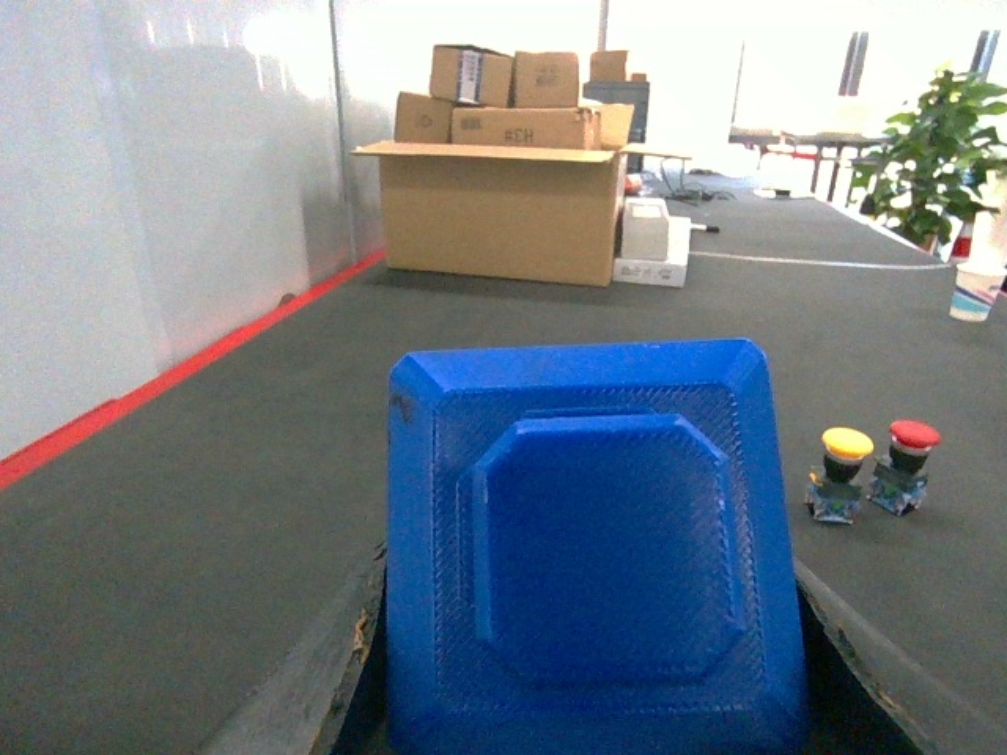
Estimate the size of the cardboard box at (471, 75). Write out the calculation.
Physical size ≈ 15.7 cm
Edge pixels: (431, 71), (511, 79)
Size in the image = √((511 - 431)² + (79 - 71)²) = 80 px
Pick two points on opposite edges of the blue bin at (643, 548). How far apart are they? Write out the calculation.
Physical size ≈ 4.5 cm
Edge pixels: (389, 554), (788, 546)
Size in the image = √((788 - 389)² + (554 - 546)²) = 399 px
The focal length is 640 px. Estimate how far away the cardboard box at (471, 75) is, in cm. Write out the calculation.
Depth = focal length × physical size / size in the image = 640 × 15.7 / 80 = 125.6 cm
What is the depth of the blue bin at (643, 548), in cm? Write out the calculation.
Depth = focal length × physical size / size in the image = 640 × 4.5 / 399 = 7.2 cm
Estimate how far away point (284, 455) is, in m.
0.653
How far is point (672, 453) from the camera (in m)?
0.068
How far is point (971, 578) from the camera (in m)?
0.493
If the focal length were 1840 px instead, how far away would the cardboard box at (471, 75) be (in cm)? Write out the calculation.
Depth = focal length × physical size / size in the image = 1840 × 15.7 / 80 = 361.1 cm
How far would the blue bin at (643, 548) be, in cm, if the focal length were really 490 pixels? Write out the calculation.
Depth = focal length × physical size / size in the image = 490 × 4.5 / 399 = 5.5 cm
